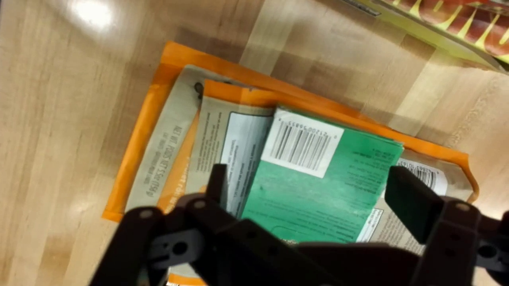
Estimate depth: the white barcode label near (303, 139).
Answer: Roughly 0.187m.
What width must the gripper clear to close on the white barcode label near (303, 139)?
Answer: Something like 0.044m.
